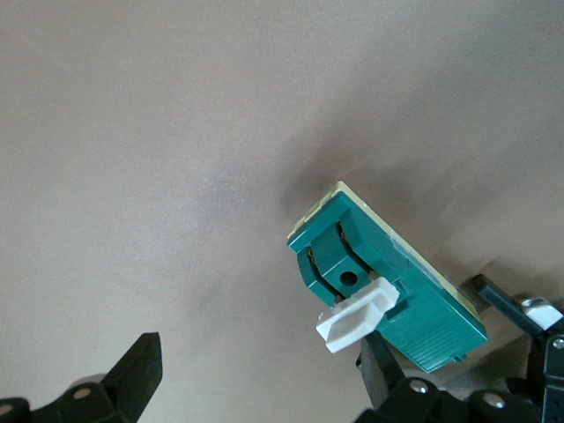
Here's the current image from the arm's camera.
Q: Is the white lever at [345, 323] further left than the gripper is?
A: No.
